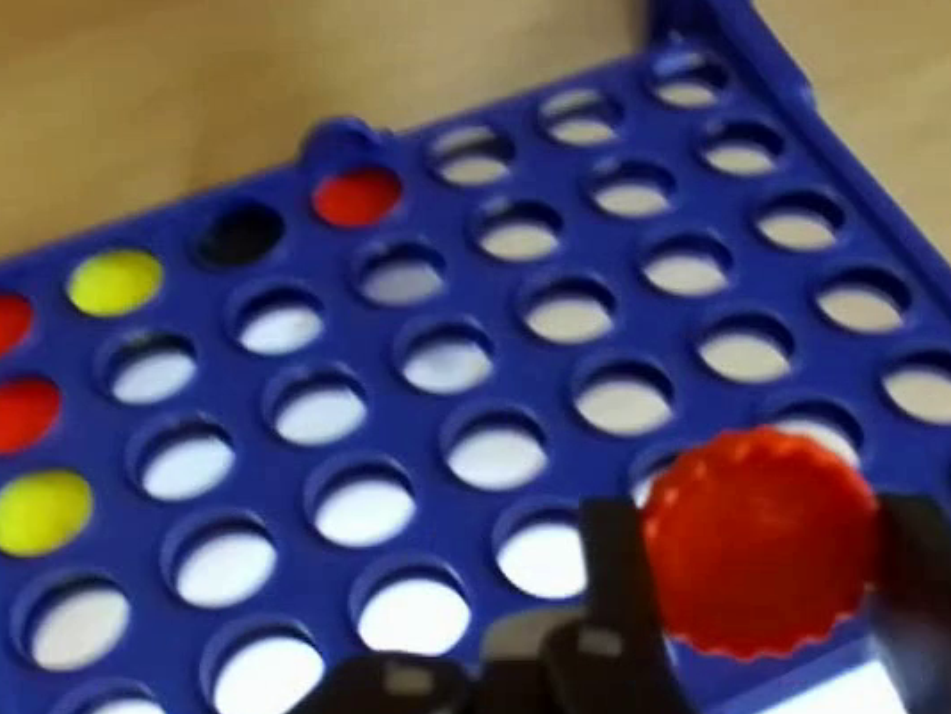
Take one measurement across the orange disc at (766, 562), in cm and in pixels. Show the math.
Physical size ≈ 3.0 cm
Edges: (746, 431), (781, 655)
Size in pixels = sqrt((781 - 746)^2 + (655 - 431)^2) = 227 px
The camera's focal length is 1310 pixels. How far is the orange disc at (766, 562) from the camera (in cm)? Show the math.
Depth = focal length * physical size / size in pixels = 1310 * 3.0 / 227 = 17.3 cm
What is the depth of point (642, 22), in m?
0.453
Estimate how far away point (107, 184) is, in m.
0.407
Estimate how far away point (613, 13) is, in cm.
44.5
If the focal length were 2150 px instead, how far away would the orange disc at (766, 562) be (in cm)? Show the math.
Depth = focal length * physical size / size in pixels = 2150 * 3.0 / 227 = 28.4 cm
